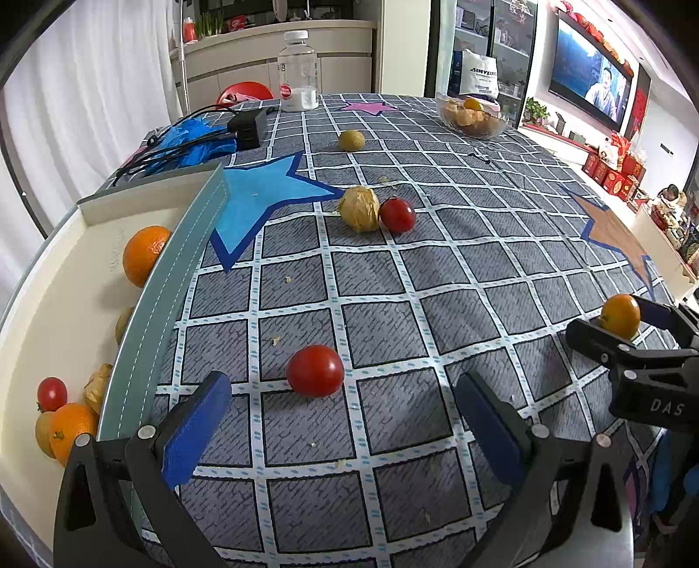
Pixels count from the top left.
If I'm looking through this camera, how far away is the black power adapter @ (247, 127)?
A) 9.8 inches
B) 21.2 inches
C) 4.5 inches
A
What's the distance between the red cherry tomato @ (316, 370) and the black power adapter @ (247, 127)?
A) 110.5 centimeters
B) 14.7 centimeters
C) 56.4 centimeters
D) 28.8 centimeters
D
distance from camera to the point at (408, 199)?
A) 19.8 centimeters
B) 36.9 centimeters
A
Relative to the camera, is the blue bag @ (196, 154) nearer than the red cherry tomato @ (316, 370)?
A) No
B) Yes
A
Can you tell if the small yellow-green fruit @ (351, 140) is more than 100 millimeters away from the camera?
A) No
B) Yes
B
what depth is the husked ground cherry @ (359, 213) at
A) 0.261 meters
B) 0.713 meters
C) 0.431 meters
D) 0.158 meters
D
